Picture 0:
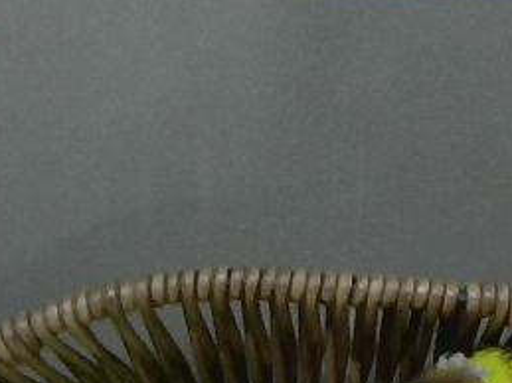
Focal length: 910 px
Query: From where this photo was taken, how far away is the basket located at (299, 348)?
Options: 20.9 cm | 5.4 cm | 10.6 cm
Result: 20.9 cm
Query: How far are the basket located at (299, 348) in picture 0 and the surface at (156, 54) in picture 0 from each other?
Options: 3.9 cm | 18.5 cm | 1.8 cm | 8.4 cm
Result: 8.4 cm
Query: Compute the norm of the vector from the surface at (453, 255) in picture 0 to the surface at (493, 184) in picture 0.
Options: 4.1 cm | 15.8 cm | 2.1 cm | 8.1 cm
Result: 2.1 cm
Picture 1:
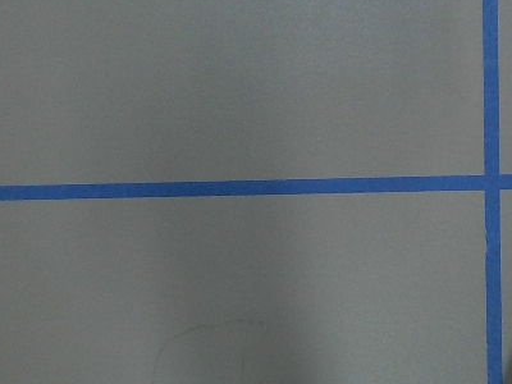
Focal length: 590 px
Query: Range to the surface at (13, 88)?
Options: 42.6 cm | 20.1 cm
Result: 42.6 cm
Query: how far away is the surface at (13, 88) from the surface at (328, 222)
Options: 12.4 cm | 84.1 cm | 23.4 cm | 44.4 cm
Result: 23.4 cm
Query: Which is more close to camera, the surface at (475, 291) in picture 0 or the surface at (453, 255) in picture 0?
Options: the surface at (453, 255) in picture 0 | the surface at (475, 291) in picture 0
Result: the surface at (475, 291) in picture 0
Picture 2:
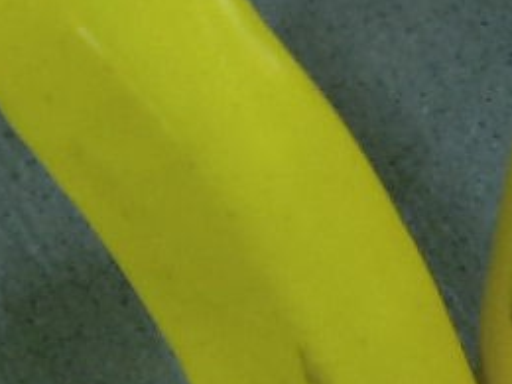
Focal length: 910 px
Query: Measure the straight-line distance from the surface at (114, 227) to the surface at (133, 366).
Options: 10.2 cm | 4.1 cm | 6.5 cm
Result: 6.5 cm
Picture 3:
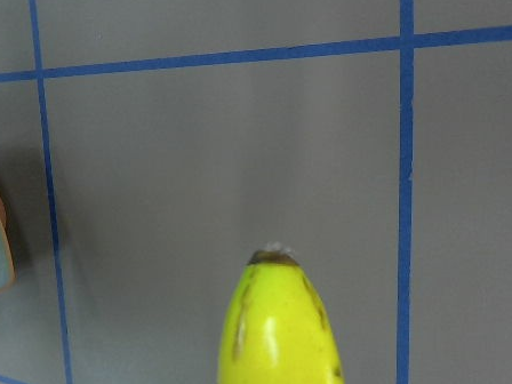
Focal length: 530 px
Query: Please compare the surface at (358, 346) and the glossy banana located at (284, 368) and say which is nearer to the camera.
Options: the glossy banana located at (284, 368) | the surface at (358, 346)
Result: the glossy banana located at (284, 368)
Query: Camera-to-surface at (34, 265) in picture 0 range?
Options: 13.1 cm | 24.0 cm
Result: 24.0 cm
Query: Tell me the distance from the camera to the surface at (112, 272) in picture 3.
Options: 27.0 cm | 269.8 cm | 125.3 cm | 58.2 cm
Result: 58.2 cm
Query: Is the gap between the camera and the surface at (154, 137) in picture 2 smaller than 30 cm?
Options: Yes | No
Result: Yes
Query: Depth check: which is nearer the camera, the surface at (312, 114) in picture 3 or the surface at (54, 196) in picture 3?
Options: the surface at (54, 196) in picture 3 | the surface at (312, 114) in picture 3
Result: the surface at (312, 114) in picture 3
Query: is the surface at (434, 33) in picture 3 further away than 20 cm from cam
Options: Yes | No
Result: Yes
